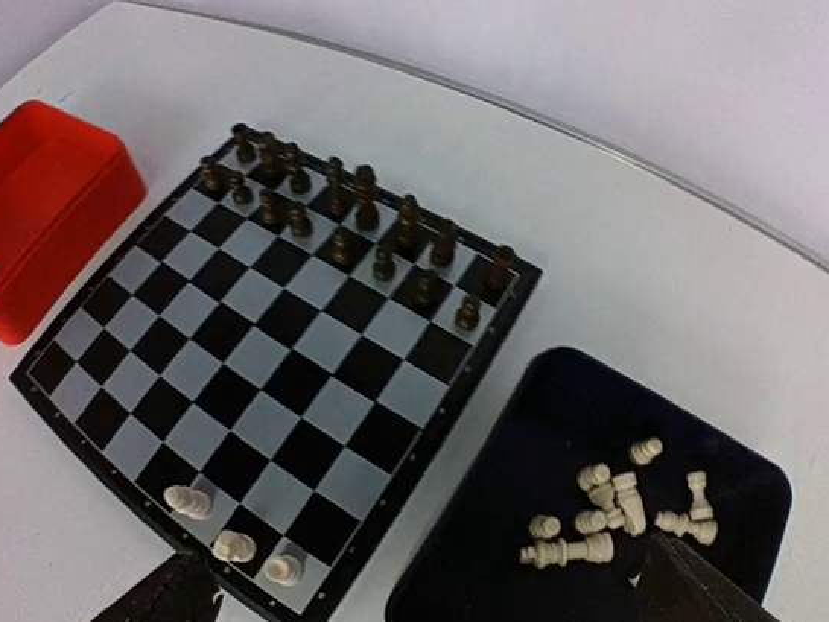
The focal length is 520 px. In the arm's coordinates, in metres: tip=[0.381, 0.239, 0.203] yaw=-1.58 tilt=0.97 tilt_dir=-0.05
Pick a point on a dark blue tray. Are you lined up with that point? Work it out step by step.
Dark blue tray: at (476, 613)
Spot straight below the gripper: (410, 584)
Gap right in the picture ≈ 0.039 m
Gap up in the picture ≈ -0.019 m
Picture right, in the arm's axes = (cos(yaw), sin(yaw)) = (cos(-1.58), sin(-1.58)) = (-0.009, -1.000)
Picture up, in the arm's axes = (-sin(yaw), cos(yaw)) = (1.000, -0.009)
Move = gap right × picture right + gap up × picture up = 0.039 × (-0.009, -1.000) + (-0.019) × (1.000, -0.009) = (-0.019, -0.039) m
Target = tip + move = (0.381, 0.239) + (-0.019, -0.039) = (0.362, 0.200) m
Distance to move = √((-0.019)² + (-0.039)²) = 0.043 m
Lined up (within 0.02 m)? 0.043 ≥ 0.02, so no
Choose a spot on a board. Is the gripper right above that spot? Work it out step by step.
Board: at (230, 362)
Spot straight below the gripper: (410, 584)
Gap right in the picture ≈ -0.112 m
Gap up in the picture ≈ 0.130 m
Picture right, in the arm's axes = (cos(yaw), sin(yaw)) = (cos(-1.58), sin(-1.58)) = (-0.009, -1.000)
Picture up, in the arm's axes = (-sin(yaw), cos(yaw)) = (1.000, -0.009)
Move = gap right × picture right + gap up × picture up = -0.112 × (-0.009, -1.000) + 0.130 × (1.000, -0.009) = (0.131, 0.111) m
Target = tip + move = (0.381, 0.239) + (0.131, 0.111) = (0.512, 0.350) m
Distance to move = √(0.131² + 0.111²) = 0.172 m
Lined up (within 0.02 m)? 0.172 ≥ 0.02, so no
